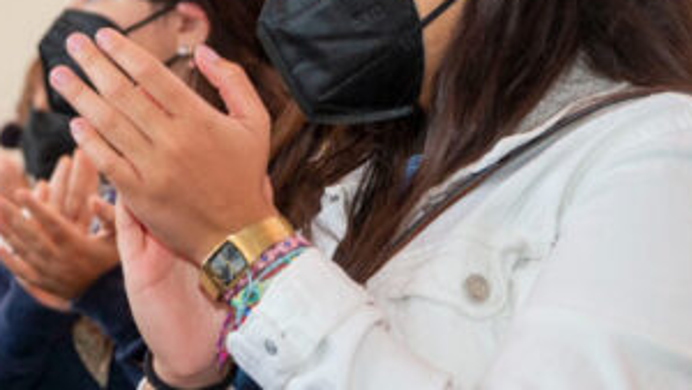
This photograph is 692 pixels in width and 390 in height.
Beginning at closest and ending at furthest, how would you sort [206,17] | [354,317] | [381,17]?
[354,317] < [381,17] < [206,17]

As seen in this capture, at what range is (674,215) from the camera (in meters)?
1.11

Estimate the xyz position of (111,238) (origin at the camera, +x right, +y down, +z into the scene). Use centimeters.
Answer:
(-29, 5, 191)

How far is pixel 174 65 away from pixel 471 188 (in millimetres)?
998

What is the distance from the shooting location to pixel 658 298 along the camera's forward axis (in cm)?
108

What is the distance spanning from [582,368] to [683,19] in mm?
385

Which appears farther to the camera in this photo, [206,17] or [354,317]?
[206,17]

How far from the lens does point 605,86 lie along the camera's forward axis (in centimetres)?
128

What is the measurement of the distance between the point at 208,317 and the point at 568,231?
14.6 inches

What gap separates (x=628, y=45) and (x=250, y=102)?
0.33 metres

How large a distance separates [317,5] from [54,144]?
1.26m

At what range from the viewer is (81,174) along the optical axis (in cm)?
196

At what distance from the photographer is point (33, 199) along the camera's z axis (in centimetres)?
188

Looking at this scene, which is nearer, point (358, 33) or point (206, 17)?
point (358, 33)

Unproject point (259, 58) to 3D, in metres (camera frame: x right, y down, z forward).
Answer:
(-0.12, -0.19, 2.20)

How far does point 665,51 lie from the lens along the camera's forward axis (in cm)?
129

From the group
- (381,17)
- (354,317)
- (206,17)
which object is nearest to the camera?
(354,317)

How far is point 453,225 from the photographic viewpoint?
4.05 feet

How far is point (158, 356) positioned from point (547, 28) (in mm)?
441

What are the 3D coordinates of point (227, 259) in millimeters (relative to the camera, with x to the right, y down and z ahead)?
(-86, 47, 1133)

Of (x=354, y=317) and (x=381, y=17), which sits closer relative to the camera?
(x=354, y=317)

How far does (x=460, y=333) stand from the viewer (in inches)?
46.3

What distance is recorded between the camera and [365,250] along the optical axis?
1.30 m
